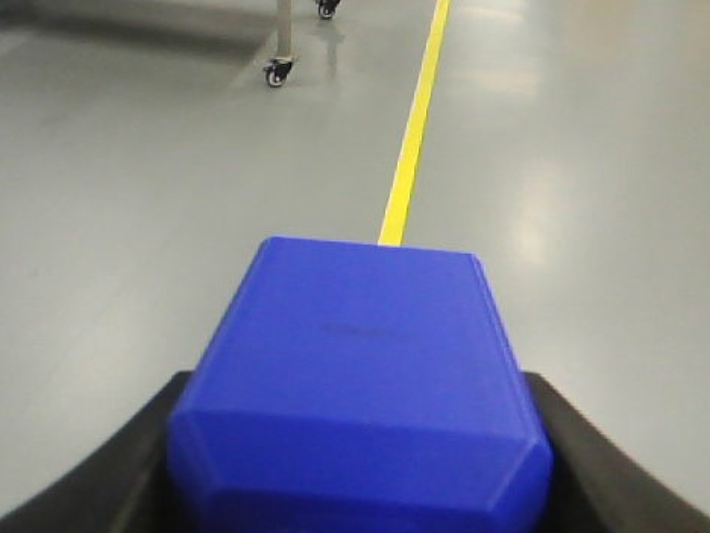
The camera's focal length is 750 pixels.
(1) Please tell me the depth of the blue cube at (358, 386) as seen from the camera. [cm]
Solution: Approximately 9.8 centimeters.
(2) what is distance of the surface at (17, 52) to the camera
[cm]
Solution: I'd estimate 268.1 centimeters.
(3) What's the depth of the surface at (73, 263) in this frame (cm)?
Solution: That's 174.6 centimeters.
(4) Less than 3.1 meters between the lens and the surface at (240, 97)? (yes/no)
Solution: Yes.
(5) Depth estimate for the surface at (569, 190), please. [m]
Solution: Looks like 2.130 meters.
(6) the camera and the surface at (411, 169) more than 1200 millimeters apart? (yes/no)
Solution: Yes.
